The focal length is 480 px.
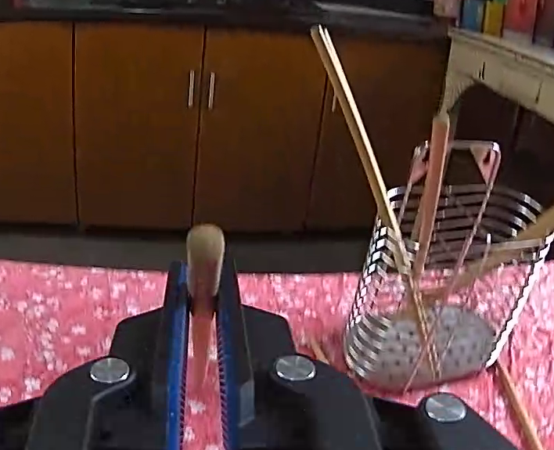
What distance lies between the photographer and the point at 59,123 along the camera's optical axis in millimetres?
1261

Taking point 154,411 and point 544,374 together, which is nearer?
point 154,411

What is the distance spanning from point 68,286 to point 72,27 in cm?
102.2

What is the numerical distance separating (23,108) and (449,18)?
165.4 centimetres

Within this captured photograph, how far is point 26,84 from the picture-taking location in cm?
118.0

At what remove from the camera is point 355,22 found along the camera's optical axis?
139.6 cm

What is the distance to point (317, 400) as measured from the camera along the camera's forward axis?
7.3cm

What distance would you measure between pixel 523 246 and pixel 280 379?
0.299 m

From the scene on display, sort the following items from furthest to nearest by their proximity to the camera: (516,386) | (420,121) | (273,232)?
(273,232), (420,121), (516,386)

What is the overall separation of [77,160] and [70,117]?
14.0cm

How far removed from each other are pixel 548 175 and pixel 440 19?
0.887 metres

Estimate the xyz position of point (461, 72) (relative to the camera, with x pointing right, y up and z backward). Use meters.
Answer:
(0.555, 0.425, -1.302)

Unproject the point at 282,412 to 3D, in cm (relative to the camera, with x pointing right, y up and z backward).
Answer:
(0.2, -3.1, -7.5)

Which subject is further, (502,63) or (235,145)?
(235,145)

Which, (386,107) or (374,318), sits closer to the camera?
(374,318)

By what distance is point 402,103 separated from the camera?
1.451 metres

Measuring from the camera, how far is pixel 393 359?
349mm

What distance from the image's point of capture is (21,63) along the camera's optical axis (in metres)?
1.147

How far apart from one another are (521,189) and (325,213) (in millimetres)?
663

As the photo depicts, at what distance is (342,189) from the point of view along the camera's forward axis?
61.78 inches

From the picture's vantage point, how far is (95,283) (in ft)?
1.276

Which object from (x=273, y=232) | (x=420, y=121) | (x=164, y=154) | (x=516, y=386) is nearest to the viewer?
(x=516, y=386)

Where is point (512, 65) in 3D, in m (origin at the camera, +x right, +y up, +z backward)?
(0.602, 0.370, -1.060)
